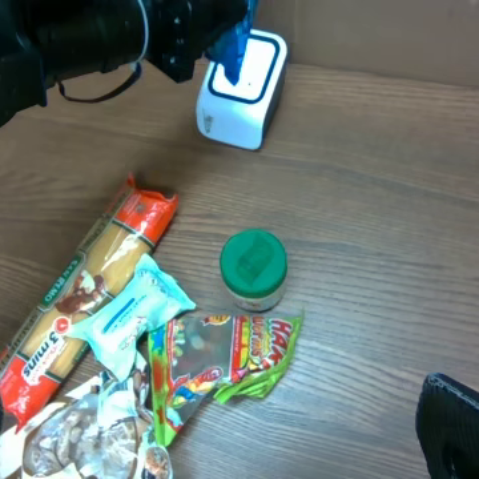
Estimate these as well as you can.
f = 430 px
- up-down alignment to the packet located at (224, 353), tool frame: Down: 20 centimeters.
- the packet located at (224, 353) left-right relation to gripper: Right.
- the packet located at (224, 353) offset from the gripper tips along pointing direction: 26 centimeters.
